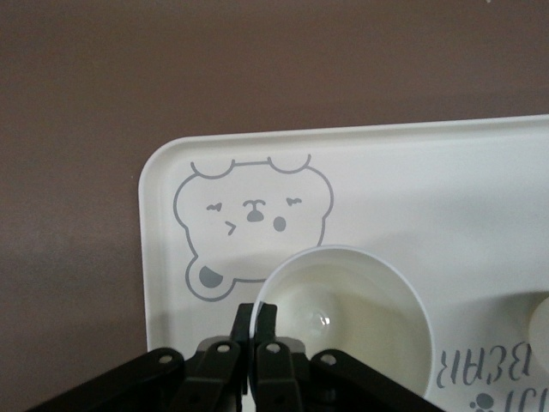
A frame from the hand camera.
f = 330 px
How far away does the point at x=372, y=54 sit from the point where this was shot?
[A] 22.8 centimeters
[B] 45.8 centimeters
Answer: A
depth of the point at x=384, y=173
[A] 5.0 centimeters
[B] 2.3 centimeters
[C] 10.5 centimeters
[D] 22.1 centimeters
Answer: D
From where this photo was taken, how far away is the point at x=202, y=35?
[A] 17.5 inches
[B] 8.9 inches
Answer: B
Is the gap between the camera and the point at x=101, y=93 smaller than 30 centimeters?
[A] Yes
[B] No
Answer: A
